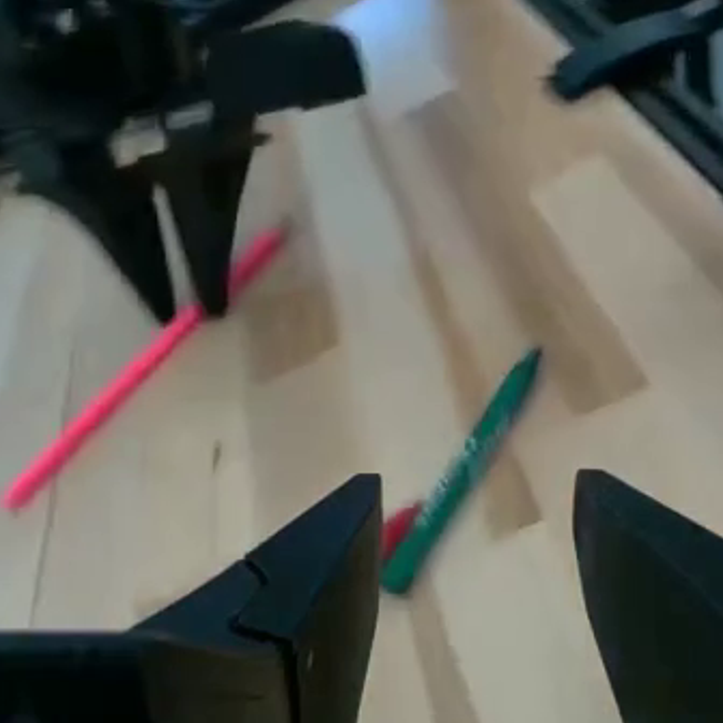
### if the gripper stays where it is, does the short red crayon at [401, 526] have to go left to line up with it? Answer yes or no.
no

### So the gripper's too close to the short red crayon at [401, 526] — which way should it move in the image, up or down?
up

### would the gripper's fingertips end up short of the short red crayon at [401, 526] after going 64 mm forward? Answer yes or no.
yes

